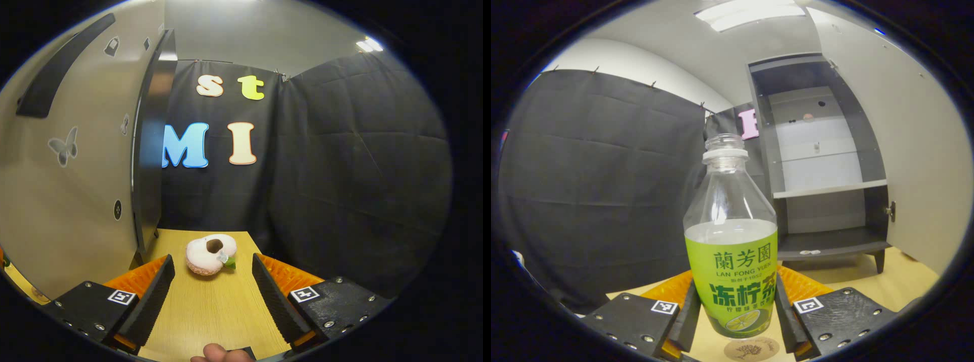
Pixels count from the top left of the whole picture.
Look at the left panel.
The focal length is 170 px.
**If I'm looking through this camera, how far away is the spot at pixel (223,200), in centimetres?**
78.0 cm

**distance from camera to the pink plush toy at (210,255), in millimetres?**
409 mm

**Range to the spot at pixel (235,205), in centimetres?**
79.4 cm

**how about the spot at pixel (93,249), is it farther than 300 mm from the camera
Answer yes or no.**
no

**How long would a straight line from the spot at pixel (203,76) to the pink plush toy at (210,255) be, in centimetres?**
105.9 cm

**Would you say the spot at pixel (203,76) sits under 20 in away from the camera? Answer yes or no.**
no

